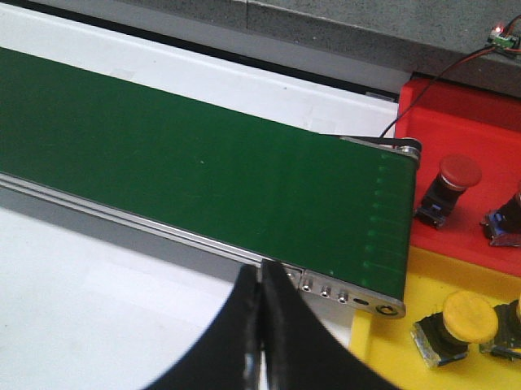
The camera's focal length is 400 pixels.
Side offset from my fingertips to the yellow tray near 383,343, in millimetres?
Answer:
103 millimetres right
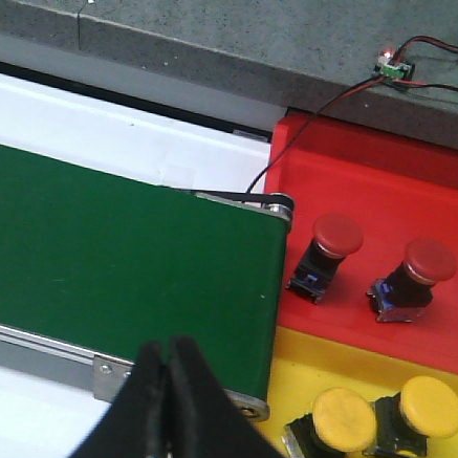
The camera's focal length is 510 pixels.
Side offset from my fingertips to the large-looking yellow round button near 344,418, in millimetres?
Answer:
103 millimetres right
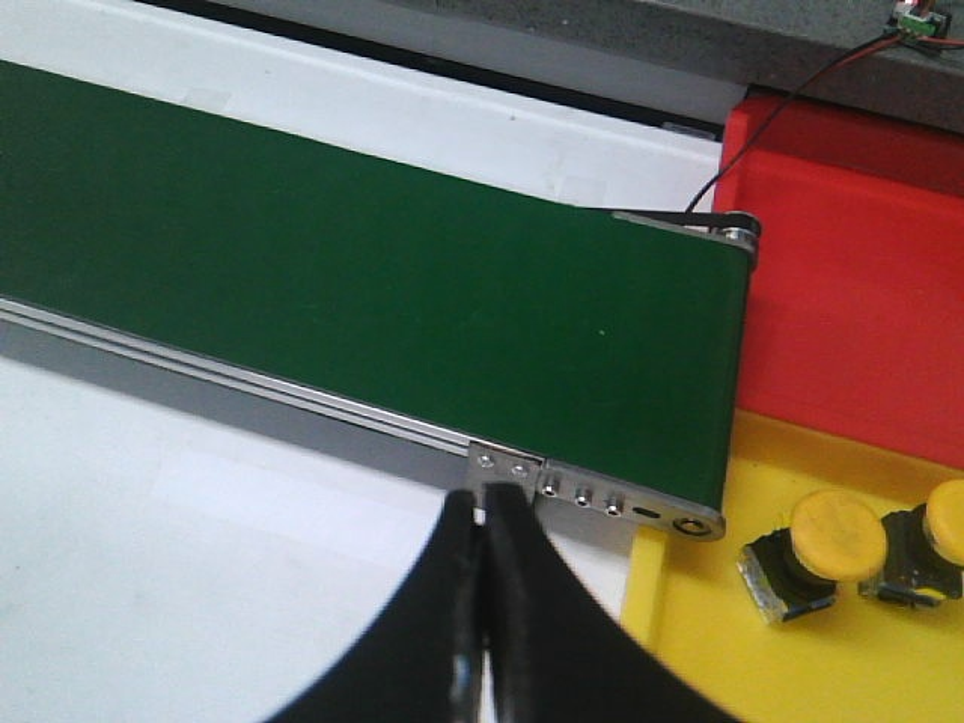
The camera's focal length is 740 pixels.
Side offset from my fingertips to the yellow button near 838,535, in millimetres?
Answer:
142 millimetres right
